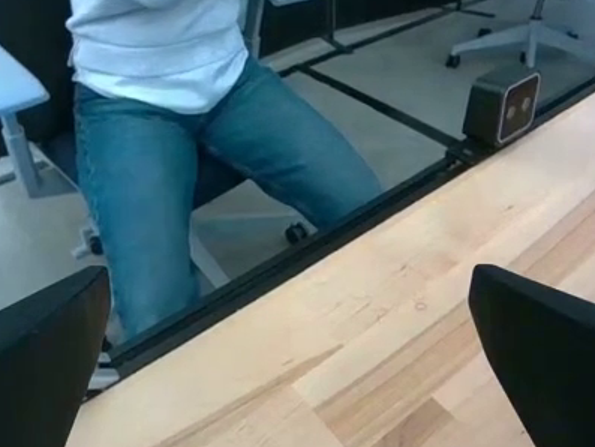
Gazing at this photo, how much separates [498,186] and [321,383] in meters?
0.19

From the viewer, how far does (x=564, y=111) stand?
0.41 meters

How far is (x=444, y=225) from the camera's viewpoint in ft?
1.04

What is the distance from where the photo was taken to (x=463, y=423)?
0.22 m

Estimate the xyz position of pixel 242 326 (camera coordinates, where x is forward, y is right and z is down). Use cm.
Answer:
(26.3, -3.1, 5.5)

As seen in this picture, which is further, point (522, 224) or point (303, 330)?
point (522, 224)

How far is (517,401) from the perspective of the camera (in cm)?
9.6

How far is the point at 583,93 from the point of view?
0.43m

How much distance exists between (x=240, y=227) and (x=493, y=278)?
1095mm

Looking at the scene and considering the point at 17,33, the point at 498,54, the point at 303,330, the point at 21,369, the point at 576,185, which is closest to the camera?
the point at 21,369

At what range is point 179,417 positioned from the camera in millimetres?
225

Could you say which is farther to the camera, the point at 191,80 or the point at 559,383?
the point at 191,80

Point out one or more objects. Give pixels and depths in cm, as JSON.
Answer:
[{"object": "seated person", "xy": [182, 122], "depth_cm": 62.3}]

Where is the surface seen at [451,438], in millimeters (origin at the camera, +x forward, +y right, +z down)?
(216, 66, 92)

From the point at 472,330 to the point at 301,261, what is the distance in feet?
0.33

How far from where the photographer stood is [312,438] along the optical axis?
0.22m

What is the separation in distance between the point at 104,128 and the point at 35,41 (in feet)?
0.83

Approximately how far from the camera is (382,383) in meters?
0.24
